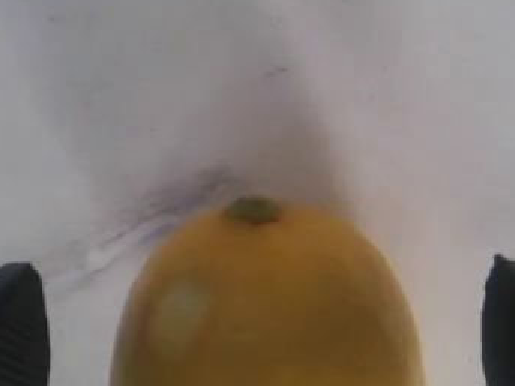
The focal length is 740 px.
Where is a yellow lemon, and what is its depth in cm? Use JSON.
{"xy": [268, 361], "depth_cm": 10.7}
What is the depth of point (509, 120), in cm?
14.0
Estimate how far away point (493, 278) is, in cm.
11.5
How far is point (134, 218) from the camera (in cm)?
17.0
